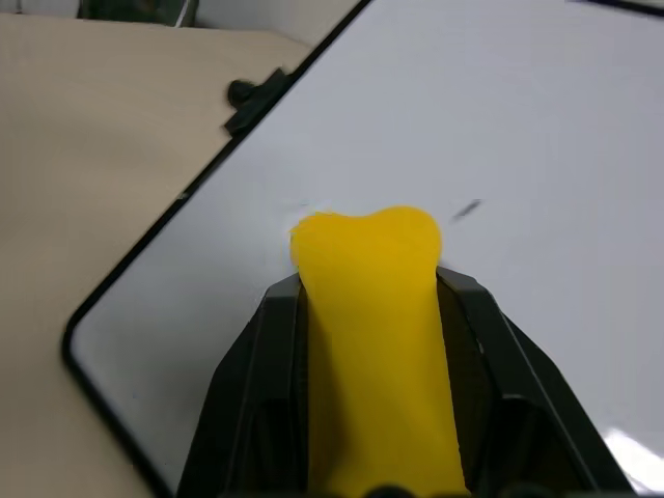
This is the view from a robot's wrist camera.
(1) Which would the camera see as farther away: the spot at 421,92 or the spot at 425,340?
Solution: I think the spot at 421,92.
(2) What's the z-distance of the spot at 338,323 from the camera in metres?
Solution: About 0.087 m from the camera.
(3) Depth comparison between the spot at 526,310 and the spot at 311,210: which is farther?
Solution: The spot at 311,210, it's more distant.
(4) How much farther into the scene does the spot at 114,448 lie than the spot at 308,265 in metres?
Solution: About 0.024 m further away.
(5) Roughly how far is the spot at 425,340 from the spot at 114,448 in the actual scene in metres?
Solution: 0.096 m
(6) What distance is there between the spot at 338,323 and the spot at 308,265 in metres?
Solution: 0.015 m
